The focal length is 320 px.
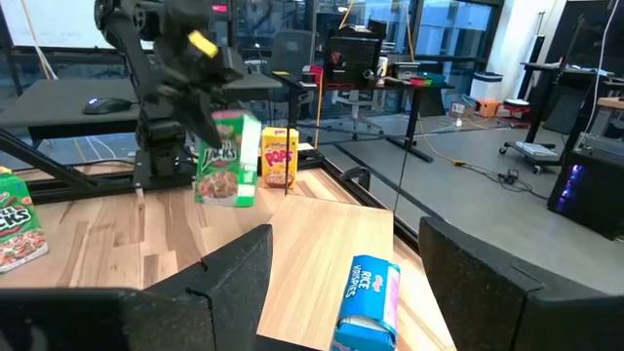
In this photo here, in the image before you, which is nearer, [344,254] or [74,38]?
[344,254]

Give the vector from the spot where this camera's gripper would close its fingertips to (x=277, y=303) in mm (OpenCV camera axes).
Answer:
(-56, 127, 250)

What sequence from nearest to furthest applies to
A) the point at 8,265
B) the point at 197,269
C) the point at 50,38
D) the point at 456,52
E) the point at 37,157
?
the point at 197,269 < the point at 8,265 < the point at 37,157 < the point at 50,38 < the point at 456,52

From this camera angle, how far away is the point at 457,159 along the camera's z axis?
3.45 m

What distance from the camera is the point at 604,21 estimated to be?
3047 mm

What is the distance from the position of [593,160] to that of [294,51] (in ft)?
9.17

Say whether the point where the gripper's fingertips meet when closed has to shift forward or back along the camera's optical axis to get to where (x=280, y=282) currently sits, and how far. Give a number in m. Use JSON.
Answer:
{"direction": "forward", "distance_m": 0.280}

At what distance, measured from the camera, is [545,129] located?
413.0cm

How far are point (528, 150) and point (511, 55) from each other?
2.18 metres

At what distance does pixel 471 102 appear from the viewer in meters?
5.29

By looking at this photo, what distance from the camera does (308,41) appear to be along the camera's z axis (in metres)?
3.43

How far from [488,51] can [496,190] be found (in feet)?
10.50

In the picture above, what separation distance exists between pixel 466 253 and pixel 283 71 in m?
3.43

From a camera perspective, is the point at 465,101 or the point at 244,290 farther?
the point at 465,101

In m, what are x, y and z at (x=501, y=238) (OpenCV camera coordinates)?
(1.254, 0.427, 2.142)

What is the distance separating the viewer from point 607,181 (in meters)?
2.18

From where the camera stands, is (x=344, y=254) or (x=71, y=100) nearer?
(x=344, y=254)

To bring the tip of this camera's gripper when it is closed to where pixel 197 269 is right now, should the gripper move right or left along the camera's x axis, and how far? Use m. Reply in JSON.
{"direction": "left", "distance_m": 0.036}

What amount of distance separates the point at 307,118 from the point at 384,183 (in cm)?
133.7

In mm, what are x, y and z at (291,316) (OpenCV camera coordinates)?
(-29, 153, 343)

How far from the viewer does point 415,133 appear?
4232 millimetres

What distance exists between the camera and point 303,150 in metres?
0.89

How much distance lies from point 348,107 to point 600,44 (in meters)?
2.57

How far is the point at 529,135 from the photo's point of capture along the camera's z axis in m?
3.72

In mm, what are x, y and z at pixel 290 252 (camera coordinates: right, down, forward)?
(-38, 107, 443)

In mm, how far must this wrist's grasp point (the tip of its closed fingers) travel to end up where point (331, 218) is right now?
418

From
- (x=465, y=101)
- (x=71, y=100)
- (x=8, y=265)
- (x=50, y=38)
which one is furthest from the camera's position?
(x=465, y=101)
